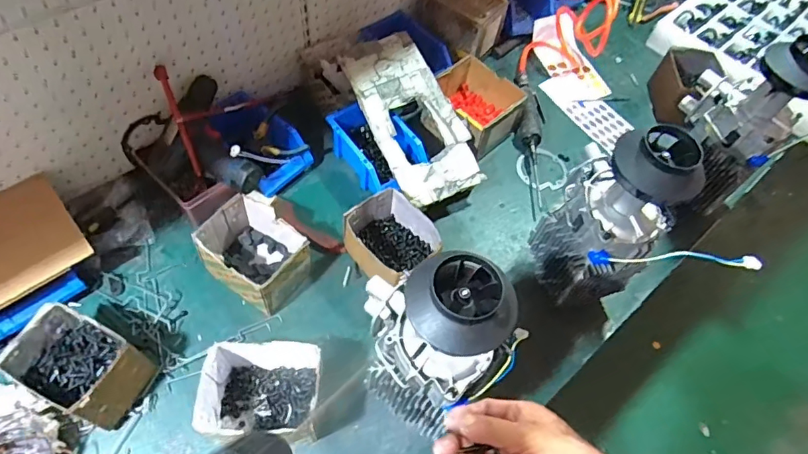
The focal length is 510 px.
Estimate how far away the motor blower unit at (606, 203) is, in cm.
70.0
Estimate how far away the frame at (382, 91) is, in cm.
88.0
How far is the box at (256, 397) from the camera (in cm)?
67.1
